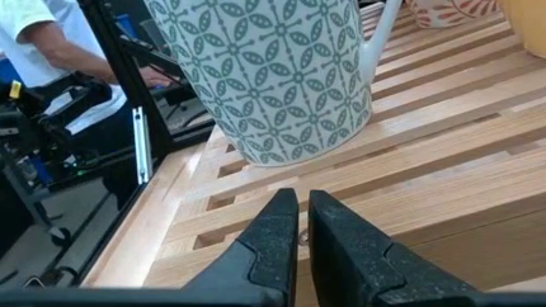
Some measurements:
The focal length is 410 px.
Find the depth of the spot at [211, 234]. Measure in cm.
15.5 cm

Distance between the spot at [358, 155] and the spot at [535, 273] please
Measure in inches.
2.6 in

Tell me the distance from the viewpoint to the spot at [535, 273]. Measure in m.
0.117 m

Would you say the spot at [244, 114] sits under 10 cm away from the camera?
nope

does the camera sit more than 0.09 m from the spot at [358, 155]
yep

